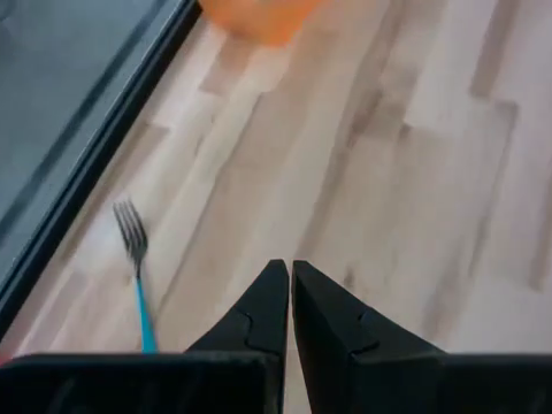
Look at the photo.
distance from the blue-handled fork at 144,314 to pixel 289,53 = 30.5 centimeters
depth to the blue-handled fork at 144,314 = 31.9 centimeters
pixel 101,107 camera range = 161.4 centimeters
closer one (pixel 342,246, pixel 115,179) = pixel 342,246
